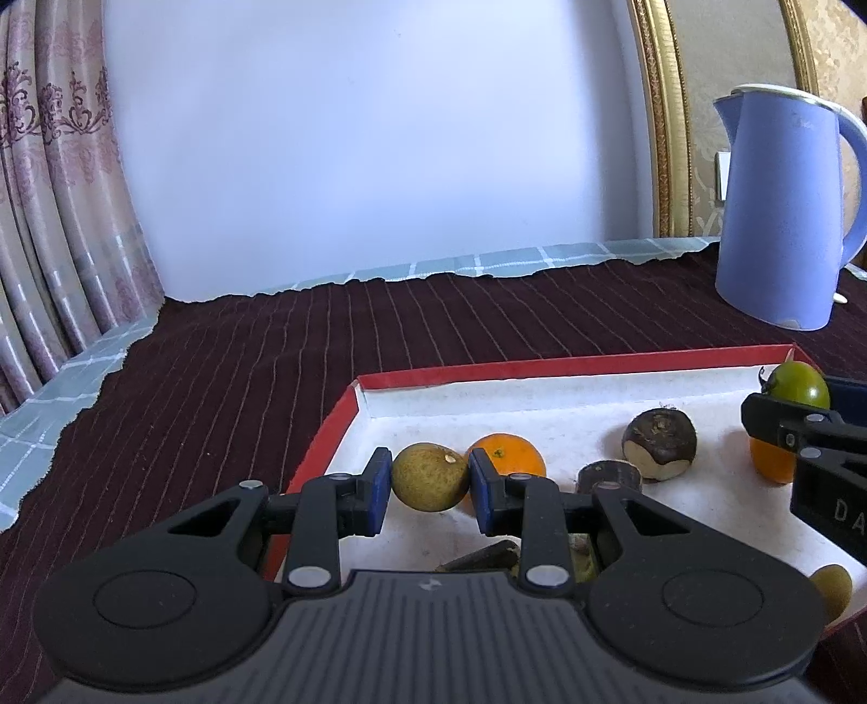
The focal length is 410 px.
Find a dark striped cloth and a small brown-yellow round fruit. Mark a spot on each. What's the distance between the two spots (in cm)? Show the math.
Dark striped cloth: at (224, 397), depth ≈ 33.4 cm
Small brown-yellow round fruit: at (428, 475), depth ≈ 13.6 cm
Offset in the image plane ≈ 18.7 cm
Depth offset = 33.4 - 13.6 = 19.8 cm
Distance = √(offset in the image plane² + depth offset²) = √(18.7² + 19.8²) = 27.2 cm
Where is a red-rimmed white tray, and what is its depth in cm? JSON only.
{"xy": [573, 406], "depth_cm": 24.5}
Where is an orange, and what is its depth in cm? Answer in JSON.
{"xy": [510, 453], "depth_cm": 18.5}
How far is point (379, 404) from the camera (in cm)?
26.0
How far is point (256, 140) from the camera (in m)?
0.73
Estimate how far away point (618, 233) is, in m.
0.73
